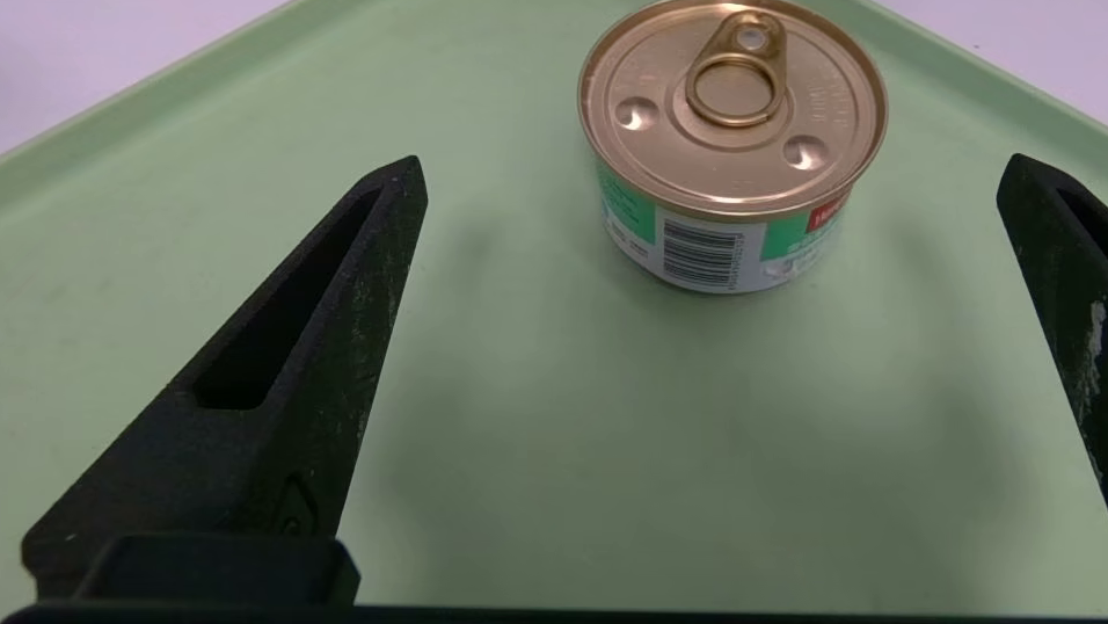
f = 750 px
On which side should I place a label so it sits over the pale green plastic tray near x=791, y=449, left or right? right
Dragging the pale green plastic tray near x=791, y=449 to the left in the image: toward the centre or away from the centre? toward the centre
